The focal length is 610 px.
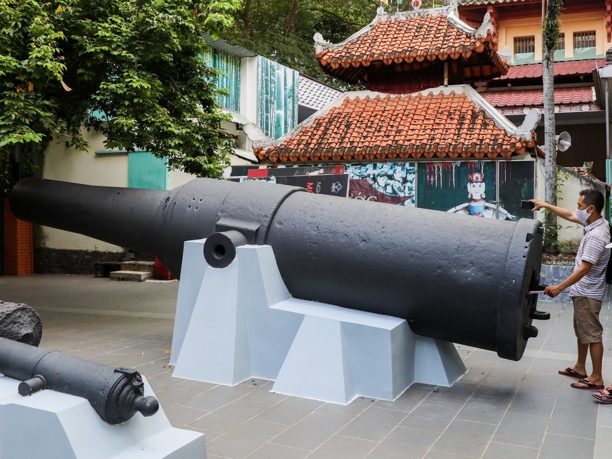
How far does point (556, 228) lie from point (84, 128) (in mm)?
9984

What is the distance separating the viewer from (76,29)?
287 inches

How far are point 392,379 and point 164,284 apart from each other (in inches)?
307

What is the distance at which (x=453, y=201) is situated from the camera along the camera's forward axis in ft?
32.1

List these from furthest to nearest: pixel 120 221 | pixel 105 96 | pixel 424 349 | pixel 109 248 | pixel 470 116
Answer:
pixel 109 248, pixel 470 116, pixel 105 96, pixel 120 221, pixel 424 349

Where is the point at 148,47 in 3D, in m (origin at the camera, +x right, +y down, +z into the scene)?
(-1.88, -2.16, 7.35)

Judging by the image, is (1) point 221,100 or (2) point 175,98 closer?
(2) point 175,98

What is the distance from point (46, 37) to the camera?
6590 mm

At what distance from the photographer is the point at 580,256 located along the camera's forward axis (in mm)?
4768

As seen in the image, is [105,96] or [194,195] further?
[105,96]

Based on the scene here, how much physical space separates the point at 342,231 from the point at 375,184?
5535mm

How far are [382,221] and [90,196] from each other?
3.13 meters

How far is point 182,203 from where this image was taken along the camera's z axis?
5.58 meters

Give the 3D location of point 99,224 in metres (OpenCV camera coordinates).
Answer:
(-2.04, -0.05, 6.11)

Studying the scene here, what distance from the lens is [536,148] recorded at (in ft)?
33.0

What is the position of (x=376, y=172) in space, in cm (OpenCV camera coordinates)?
(117, -94, 1018)

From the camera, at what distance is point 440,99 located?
10.5 meters

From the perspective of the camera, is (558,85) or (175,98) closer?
(175,98)

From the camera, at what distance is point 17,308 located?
3980 millimetres

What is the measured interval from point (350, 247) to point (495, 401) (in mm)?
1571

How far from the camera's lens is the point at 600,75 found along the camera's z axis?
401 inches

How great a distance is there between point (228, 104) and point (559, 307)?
8.31m

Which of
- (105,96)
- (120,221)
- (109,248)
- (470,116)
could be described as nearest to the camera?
(120,221)
